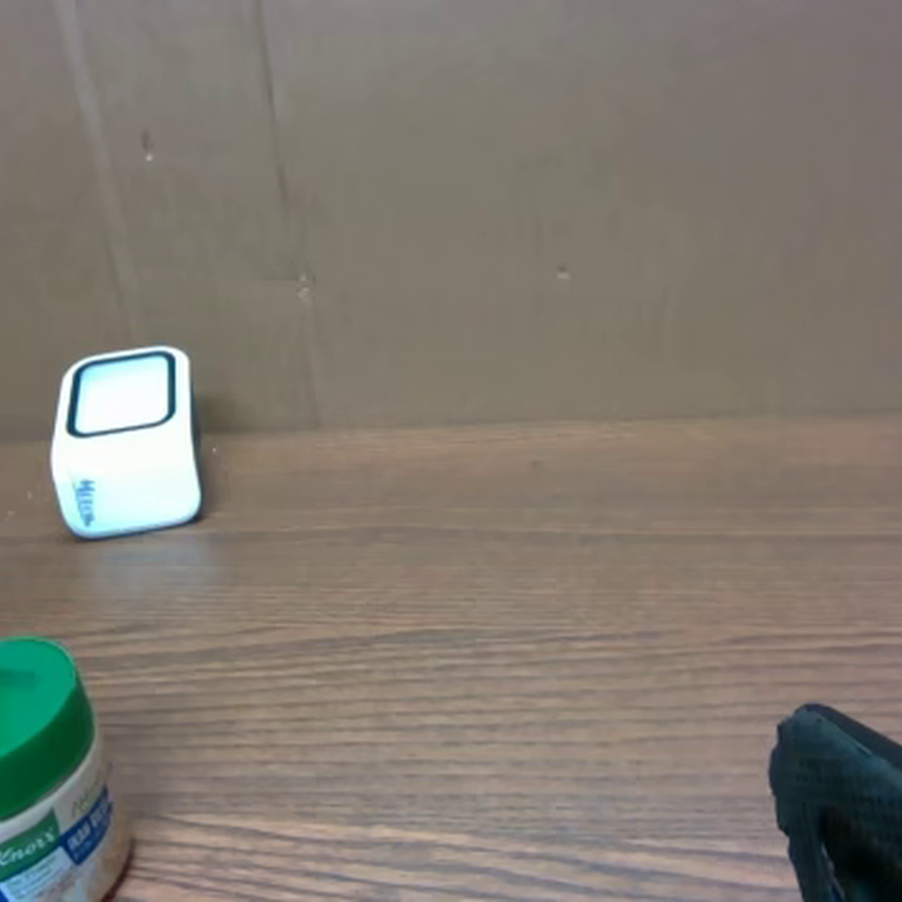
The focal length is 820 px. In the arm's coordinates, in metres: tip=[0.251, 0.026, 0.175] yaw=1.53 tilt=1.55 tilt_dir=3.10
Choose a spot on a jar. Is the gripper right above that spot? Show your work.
Jar: at (48, 840)
Going straight down, the gripper lands: below the picture
Error right in the picture ≈ -0.124 m
Error up in the picture ≈ 0.108 m
Picture right, in the arm's axes = (cos(yaw), sin(yaw)) = (cos(1.53), sin(1.53)) = (0.041, 0.999)
Picture up, in the arm's axes = (-sin(yaw), cos(yaw)) = (-0.999, 0.041)
Move = error right × picture right + error up × picture up = -0.124 × (0.041, 0.999) + 0.108 × (-0.999, 0.041) = (-0.113, -0.119) m
Goal = tip + move = (0.251, 0.026) + (-0.113, -0.119) = (0.138, -0.093) m
Length of the move = √((-0.113)² + (-0.119)²) = 0.164 m
Lined up (within 0.02 m)? 0.164 ≥ 0.02, so no
